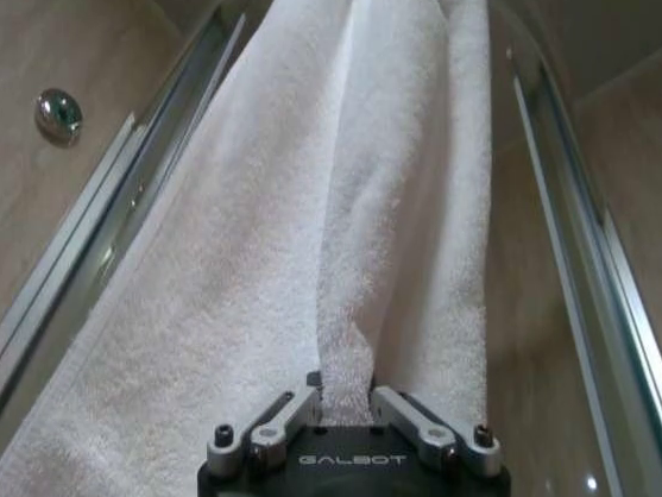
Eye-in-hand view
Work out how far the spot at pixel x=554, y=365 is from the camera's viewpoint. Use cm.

Maybe 88.5 centimeters.

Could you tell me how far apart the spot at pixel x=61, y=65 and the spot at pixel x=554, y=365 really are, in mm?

About 1272 millimeters.

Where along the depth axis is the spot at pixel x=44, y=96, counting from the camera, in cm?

That's 85.1 centimeters.

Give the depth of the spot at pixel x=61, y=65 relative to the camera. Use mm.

It's roughly 914 millimeters from the lens.

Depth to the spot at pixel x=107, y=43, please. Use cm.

The depth is 103.3 centimeters.

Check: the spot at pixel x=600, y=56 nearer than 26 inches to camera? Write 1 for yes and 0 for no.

0

